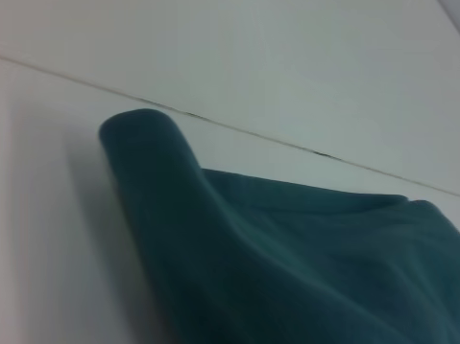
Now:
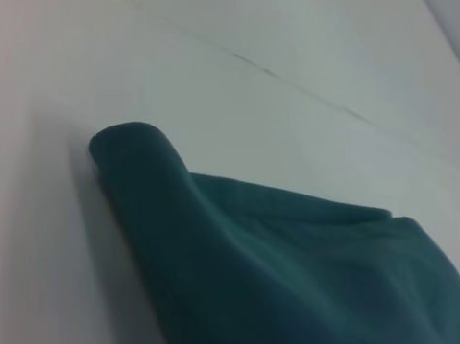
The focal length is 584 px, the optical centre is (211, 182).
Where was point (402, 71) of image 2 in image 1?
[398, 85]
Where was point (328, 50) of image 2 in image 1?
[289, 71]
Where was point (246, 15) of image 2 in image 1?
[159, 40]
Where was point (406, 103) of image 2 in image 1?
[401, 126]
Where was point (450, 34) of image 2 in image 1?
out of view
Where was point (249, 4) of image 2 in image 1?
[167, 25]
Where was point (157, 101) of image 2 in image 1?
out of view
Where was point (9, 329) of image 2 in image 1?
out of view
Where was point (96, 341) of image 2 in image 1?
out of view
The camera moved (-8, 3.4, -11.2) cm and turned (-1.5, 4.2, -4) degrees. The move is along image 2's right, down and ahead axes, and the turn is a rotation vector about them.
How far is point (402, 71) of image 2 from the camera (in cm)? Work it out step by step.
Same point in image 1: (398, 85)
Lens distortion: small
With the camera's turn undone = (398, 85) rotated by (1.5, -4.2, 4) degrees = (359, 83)
Disparity in x = 359 − 402 = -43 px
Pixels from centre = 359 − 211 = 148 px
Depth = (focal length × move right − pixels from centre × move ahead) ÷ disparity = (584 × (-8) − 148 × (-11.2)) ÷ (-43) = (-4672 − (-1657.6)) ÷ (-43) = -3014.4 ÷ (-43) = 70.1 cm
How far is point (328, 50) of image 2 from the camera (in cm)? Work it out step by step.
Same point in image 1: (289, 71)
Lens distortion: small
With the camera's turn undone = (289, 71) rotated by (1.5, -4.2, 4) degrees = (254, 60)
Disparity in x = 254 − 328 = -74 px
Pixels from centre = 254 − 211 = 43 px
Depth = (focal length × move right − pixels from centre × move ahead) ÷ disparity = (584 × (-8) − 43 × (-11.2)) ÷ (-74) = (-4672 − (-481.6)) ÷ (-74) = -4190.4 ÷ (-74) = 56.6 cm
